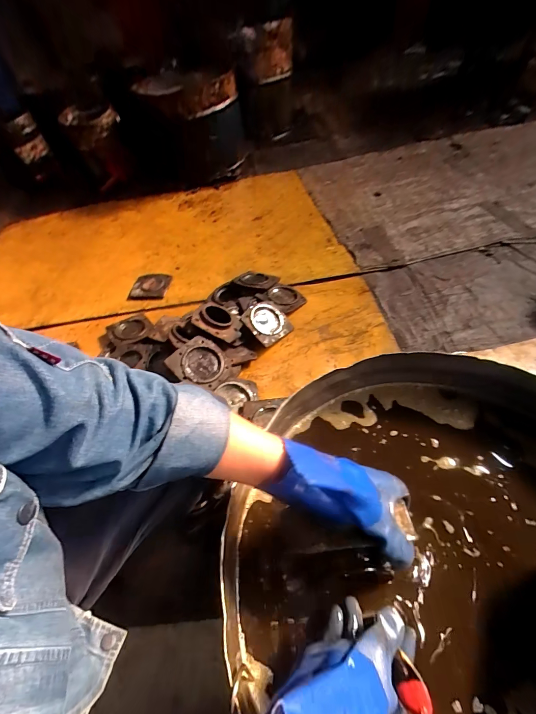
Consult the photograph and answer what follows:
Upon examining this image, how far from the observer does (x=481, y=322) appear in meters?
1.112

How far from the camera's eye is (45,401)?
236 mm

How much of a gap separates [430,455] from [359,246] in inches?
48.54

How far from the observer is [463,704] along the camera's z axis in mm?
357

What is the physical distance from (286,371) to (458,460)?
2.044ft

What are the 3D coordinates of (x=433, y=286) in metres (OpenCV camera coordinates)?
(0.649, -0.277, 1.296)

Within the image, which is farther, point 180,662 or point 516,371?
point 180,662

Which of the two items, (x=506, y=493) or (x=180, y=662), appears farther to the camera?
(x=180, y=662)

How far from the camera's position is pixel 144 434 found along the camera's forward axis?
1.023 feet

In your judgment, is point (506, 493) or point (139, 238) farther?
point (139, 238)

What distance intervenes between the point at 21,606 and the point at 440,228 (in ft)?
6.075

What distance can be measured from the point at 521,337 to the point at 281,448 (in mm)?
1074

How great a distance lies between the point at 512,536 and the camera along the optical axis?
1.476 feet

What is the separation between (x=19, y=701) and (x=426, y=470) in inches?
19.84

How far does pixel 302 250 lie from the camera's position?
1.627 metres

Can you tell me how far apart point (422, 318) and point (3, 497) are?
1.214 m

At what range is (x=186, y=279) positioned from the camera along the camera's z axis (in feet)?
5.120

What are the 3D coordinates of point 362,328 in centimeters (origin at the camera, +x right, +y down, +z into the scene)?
(33.1, -10.0, 116.3)

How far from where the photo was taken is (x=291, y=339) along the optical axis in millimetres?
1158

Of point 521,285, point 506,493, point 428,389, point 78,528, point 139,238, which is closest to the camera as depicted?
point 78,528

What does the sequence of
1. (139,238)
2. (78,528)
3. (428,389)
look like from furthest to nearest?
1. (139,238)
2. (428,389)
3. (78,528)

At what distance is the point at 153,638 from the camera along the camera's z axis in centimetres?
65.1

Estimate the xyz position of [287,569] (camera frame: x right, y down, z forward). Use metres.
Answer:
(0.026, 0.290, 0.451)
